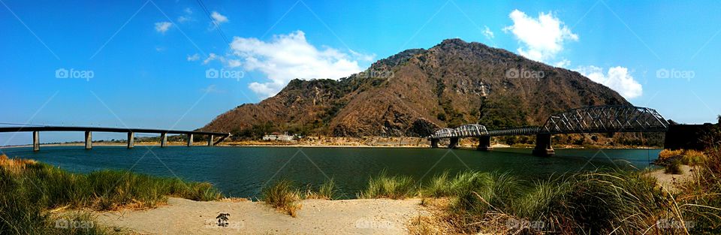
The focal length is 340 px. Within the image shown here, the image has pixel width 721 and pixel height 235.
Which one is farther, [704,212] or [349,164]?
[349,164]

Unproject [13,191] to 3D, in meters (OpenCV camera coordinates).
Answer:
(-7.84, 1.68, 7.69)

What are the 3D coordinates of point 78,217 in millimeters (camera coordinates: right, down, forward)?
(-5072, 1797, 6129)

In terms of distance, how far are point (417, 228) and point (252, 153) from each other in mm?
65270

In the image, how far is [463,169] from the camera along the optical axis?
1292 inches

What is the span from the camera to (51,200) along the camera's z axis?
870cm

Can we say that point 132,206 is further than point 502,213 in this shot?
Yes

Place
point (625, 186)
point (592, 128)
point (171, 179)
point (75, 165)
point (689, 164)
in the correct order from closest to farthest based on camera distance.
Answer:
point (625, 186)
point (171, 179)
point (689, 164)
point (75, 165)
point (592, 128)

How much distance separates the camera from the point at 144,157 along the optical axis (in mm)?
55406

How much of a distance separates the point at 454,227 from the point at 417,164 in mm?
32583

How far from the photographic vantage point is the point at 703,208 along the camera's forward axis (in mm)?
4199

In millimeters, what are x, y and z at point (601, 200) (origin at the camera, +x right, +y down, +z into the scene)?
(3697, 1281, 5234)

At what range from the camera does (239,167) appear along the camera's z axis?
34750 millimetres

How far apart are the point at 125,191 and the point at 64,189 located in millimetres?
1599

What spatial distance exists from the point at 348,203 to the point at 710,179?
8.25 m

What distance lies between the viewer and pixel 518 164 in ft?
133

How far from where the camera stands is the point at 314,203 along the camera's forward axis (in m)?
10.8

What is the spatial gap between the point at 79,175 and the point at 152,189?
12.4ft

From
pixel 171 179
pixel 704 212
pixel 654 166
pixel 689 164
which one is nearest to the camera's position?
pixel 704 212

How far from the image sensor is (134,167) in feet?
114

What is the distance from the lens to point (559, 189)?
6086 mm

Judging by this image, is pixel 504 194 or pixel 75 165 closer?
pixel 504 194

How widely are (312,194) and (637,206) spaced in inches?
379
